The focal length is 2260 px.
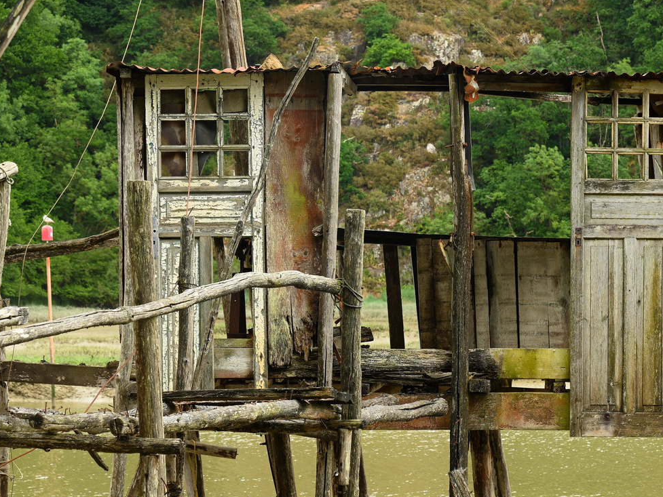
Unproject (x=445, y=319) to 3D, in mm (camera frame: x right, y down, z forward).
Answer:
(1130, 700, 22342)

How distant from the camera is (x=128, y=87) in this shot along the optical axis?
19.8 metres

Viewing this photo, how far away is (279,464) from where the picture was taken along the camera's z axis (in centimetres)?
2119

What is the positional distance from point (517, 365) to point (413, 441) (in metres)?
27.7

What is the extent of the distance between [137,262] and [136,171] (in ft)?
21.6

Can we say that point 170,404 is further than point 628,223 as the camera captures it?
No

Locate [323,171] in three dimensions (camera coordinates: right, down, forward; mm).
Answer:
(-72, -685, 20009)

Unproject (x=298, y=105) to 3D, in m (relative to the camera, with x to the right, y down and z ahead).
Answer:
(-0.29, -1.28, 20.24)

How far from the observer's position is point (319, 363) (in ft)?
58.5

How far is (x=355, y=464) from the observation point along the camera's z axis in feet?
61.6

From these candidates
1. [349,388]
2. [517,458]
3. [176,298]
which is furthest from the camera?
[517,458]

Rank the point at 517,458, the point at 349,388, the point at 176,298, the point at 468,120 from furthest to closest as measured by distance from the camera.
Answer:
the point at 517,458
the point at 468,120
the point at 349,388
the point at 176,298

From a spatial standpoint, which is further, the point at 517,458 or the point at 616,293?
the point at 517,458

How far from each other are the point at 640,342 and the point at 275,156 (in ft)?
12.0

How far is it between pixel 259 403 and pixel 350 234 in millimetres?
2016

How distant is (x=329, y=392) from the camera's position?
55.1 ft

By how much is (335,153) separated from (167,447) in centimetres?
671

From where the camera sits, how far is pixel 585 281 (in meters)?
19.6

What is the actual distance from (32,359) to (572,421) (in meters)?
41.7

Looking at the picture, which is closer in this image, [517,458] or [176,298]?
[176,298]

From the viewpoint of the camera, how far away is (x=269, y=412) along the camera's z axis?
50.7 ft

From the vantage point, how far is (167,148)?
65.2ft

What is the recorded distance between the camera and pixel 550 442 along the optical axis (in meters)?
46.6
